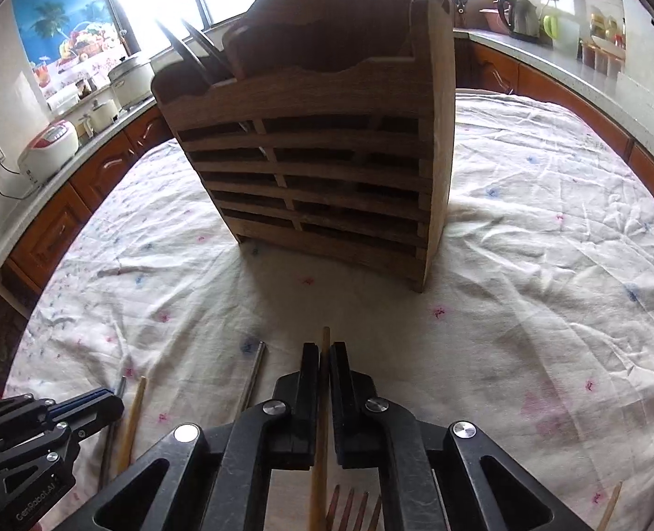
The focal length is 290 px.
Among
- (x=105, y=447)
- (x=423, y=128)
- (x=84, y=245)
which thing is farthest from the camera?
(x=84, y=245)

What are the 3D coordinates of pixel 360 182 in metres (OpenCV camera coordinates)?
(0.015, -0.036, 0.122)

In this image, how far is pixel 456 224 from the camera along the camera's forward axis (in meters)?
0.175

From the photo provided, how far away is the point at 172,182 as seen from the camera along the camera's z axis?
0.318m

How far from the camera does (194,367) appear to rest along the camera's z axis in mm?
146

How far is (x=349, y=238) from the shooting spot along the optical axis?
151 millimetres

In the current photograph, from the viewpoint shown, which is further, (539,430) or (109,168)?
(109,168)

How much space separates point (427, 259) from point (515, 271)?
0.062 m

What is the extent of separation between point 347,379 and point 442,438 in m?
0.038

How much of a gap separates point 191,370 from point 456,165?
250mm

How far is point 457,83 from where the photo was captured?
924 mm

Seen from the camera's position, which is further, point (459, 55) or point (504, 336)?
point (459, 55)

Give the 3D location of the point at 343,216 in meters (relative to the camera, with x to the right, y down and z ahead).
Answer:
(0.008, -0.024, 0.139)

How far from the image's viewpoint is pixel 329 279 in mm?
168

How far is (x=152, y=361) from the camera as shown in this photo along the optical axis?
153 mm

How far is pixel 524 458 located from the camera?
3.21 inches

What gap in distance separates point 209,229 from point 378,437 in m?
0.211
